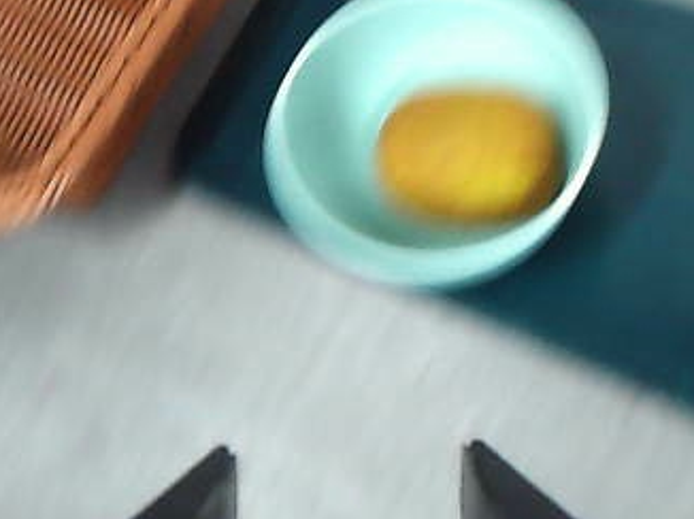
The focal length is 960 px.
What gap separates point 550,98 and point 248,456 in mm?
180

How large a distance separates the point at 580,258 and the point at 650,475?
0.084 m

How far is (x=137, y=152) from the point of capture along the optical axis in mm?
437

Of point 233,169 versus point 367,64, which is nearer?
point 367,64

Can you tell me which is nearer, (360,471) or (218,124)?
(360,471)

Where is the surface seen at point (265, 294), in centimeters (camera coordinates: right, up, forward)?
(-3.4, -1.5, 39.8)

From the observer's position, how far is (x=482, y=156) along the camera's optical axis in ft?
1.122

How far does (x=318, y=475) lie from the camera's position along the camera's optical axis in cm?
36.6

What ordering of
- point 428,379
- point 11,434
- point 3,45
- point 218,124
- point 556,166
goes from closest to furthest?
point 556,166 < point 428,379 < point 11,434 < point 218,124 < point 3,45

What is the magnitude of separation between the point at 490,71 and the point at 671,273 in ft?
0.345

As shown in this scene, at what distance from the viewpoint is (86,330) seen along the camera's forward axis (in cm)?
41.0

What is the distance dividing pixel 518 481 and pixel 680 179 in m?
0.291

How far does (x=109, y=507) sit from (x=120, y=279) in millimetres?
96

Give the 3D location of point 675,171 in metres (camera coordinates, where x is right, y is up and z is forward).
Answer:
(0.128, 0.034, 0.374)

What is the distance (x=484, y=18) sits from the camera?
368 mm

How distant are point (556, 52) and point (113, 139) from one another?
18.8 cm

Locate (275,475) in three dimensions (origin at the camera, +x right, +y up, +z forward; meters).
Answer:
(-0.027, -0.083, 0.370)

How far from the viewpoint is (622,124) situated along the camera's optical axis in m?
0.386

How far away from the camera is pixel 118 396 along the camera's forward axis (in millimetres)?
396

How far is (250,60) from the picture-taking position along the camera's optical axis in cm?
43.8

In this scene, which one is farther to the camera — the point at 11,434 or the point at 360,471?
the point at 11,434

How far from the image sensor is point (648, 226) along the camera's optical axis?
0.368m

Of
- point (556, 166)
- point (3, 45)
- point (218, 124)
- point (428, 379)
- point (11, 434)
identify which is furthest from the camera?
point (3, 45)
